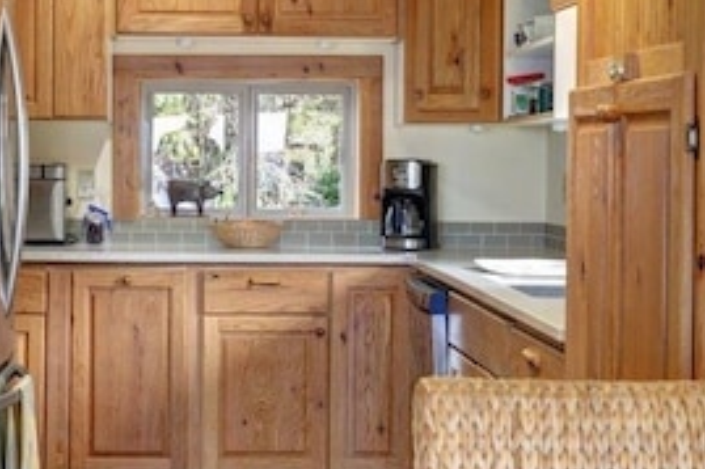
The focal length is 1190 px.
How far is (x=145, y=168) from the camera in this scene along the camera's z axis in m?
4.82

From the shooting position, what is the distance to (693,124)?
185 cm

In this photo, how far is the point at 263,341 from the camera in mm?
4307

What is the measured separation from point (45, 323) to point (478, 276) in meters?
1.55

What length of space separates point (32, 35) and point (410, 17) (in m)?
1.43

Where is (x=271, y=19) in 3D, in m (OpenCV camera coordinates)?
(-0.31, -0.82, 4.49)

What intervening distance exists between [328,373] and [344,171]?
967 mm

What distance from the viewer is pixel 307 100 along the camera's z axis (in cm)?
493

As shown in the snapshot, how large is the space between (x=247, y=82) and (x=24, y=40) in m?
0.94

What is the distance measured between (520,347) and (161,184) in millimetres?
2237

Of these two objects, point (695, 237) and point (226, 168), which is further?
point (226, 168)

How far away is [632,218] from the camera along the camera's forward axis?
2120mm

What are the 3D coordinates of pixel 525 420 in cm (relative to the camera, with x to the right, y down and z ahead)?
(19, 21, 139)

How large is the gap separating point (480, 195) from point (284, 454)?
1.35 metres

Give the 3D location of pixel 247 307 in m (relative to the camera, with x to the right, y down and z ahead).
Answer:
(-0.38, 0.26, 4.29)

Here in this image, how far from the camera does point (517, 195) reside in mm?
4931

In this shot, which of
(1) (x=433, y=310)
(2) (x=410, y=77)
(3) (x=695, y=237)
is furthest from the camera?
(2) (x=410, y=77)

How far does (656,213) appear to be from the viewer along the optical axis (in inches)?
78.8

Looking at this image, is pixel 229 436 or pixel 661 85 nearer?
pixel 661 85

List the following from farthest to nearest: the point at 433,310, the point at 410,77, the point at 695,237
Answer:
the point at 410,77, the point at 433,310, the point at 695,237

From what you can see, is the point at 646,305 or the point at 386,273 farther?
the point at 386,273

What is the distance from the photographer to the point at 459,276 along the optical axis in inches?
147

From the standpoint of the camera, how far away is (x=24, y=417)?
3.09 meters
